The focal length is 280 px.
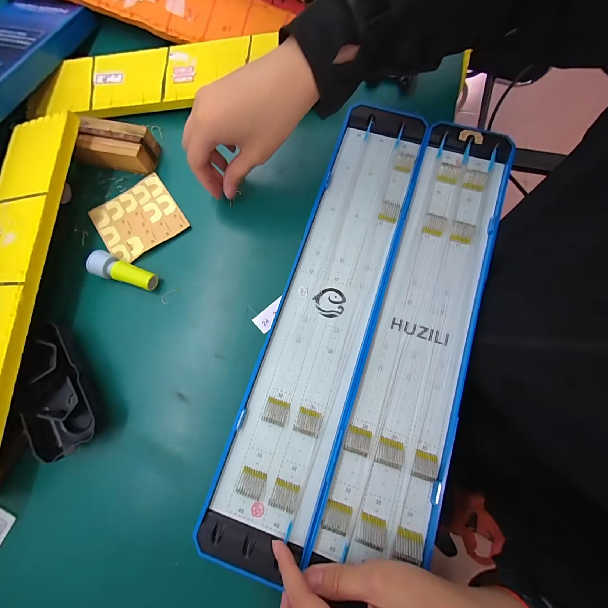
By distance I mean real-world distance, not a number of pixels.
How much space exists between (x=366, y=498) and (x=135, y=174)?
0.392 metres

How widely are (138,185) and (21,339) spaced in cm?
18.4

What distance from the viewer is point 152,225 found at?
296mm

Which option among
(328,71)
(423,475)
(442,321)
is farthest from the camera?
(442,321)

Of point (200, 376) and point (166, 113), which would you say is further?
point (166, 113)

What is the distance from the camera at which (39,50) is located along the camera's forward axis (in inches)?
12.15

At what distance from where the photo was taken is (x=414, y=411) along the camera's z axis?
0.247 metres

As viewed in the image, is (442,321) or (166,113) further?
(166,113)

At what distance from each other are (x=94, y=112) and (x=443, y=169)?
0.388 metres

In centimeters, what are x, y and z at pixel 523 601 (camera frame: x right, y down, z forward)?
(14.5, 19.7, 18.6)

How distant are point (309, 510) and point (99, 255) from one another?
295mm

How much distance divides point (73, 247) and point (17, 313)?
8.8 centimetres

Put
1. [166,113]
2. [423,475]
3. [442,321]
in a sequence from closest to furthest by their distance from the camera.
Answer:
1. [423,475]
2. [442,321]
3. [166,113]

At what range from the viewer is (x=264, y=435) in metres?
0.243

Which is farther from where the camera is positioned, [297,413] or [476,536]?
[476,536]

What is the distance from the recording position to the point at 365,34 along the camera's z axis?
0.197 meters

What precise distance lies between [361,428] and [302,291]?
0.133 metres

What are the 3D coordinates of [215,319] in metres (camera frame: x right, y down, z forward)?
(-0.085, 0.015, 0.272)

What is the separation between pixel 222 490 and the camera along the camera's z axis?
0.764 ft

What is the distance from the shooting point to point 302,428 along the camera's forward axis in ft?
0.792

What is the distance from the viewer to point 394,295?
10.65 inches

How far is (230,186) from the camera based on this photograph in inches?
11.04

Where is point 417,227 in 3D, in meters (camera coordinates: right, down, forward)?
(0.114, -0.077, 0.283)
